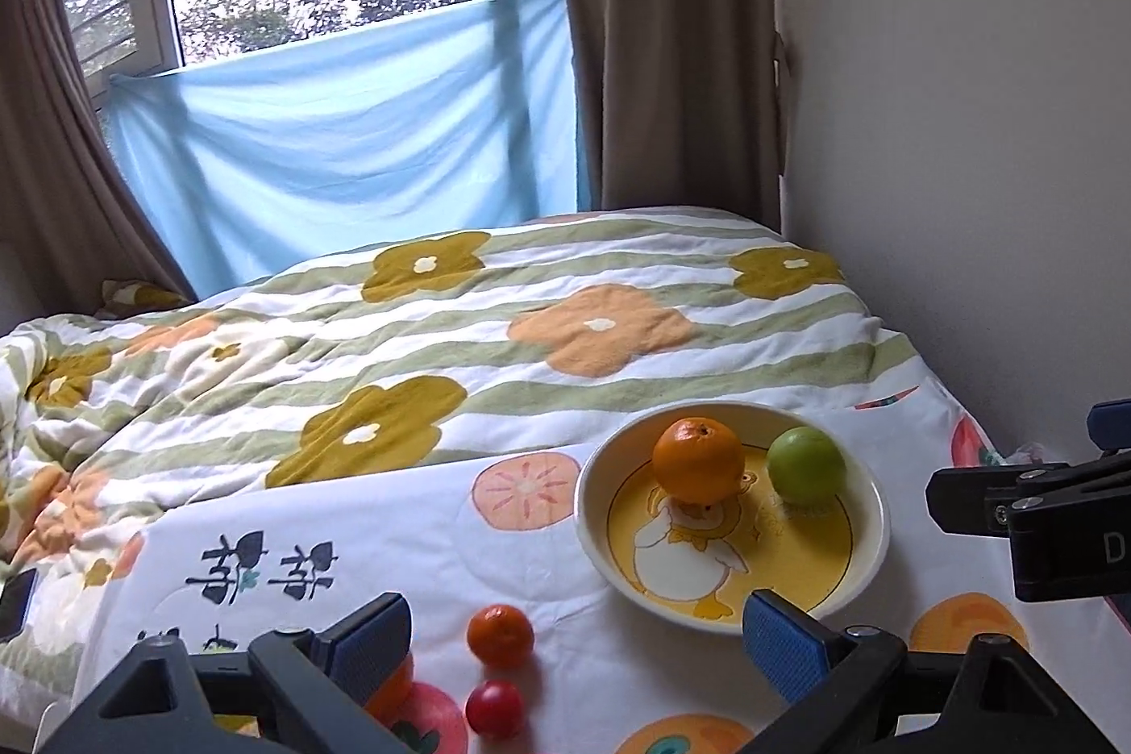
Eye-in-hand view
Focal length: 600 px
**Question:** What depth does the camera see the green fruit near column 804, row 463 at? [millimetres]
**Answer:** Its depth is about 364 mm.

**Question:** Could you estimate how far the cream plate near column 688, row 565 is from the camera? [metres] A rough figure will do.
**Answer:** 0.36 m, roughly.

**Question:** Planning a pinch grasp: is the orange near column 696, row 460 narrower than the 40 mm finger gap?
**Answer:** nope

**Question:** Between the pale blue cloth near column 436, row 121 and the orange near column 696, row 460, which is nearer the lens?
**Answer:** The orange is nearer the lens.

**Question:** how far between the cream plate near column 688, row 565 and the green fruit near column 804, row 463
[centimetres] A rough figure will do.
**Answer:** Approximately 10 cm.

